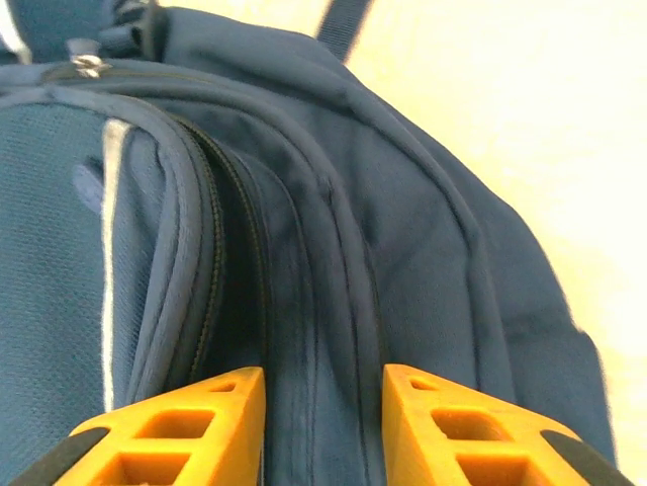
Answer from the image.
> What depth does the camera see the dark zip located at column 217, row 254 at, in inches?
3.6in
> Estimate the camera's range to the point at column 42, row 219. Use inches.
3.9in
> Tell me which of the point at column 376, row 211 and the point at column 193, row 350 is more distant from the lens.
the point at column 376, row 211
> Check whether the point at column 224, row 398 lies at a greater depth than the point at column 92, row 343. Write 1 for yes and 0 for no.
0
